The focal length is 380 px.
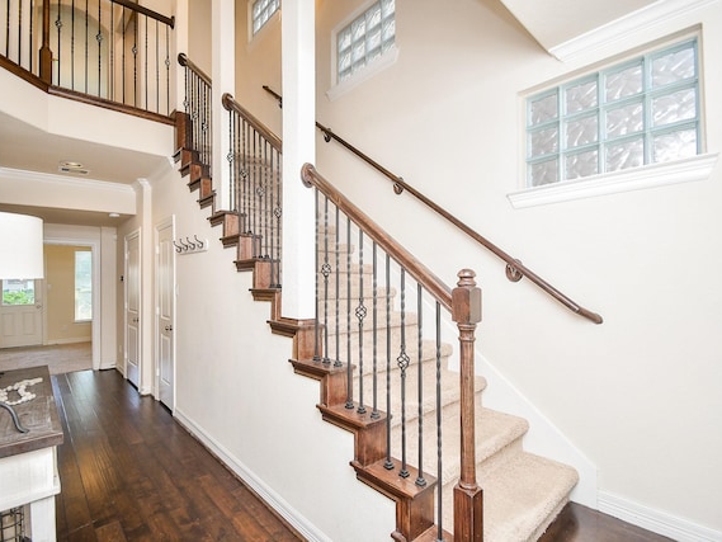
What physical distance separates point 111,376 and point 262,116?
13.9 ft

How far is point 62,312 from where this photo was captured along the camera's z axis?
841 cm

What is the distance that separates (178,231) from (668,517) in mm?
4045

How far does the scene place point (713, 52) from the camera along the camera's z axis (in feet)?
5.85

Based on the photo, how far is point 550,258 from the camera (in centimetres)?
230

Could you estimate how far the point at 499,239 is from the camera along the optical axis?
253 centimetres

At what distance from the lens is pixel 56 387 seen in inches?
184

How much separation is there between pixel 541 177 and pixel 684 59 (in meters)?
0.83

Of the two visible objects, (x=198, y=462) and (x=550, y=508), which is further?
(x=198, y=462)

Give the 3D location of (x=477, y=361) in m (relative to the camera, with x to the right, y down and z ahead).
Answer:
(0.80, 0.62, 2.61)

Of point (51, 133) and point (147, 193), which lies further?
point (147, 193)

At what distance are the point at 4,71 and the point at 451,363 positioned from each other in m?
3.71

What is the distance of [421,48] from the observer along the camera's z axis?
2966 millimetres

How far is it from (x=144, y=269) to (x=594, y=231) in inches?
181

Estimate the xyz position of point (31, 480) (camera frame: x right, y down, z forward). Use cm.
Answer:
(-126, 80, 142)

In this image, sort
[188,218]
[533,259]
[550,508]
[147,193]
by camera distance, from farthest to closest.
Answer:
1. [147,193]
2. [188,218]
3. [533,259]
4. [550,508]

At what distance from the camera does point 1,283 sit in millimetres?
7364

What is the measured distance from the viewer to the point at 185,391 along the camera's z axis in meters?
3.46

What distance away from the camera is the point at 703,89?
6.00 feet

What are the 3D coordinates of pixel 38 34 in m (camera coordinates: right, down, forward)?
(-4.32, -3.16, 4.95)

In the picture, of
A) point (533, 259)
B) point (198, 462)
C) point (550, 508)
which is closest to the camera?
point (550, 508)

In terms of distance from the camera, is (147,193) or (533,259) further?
(147,193)

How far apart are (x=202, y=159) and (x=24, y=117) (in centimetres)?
126
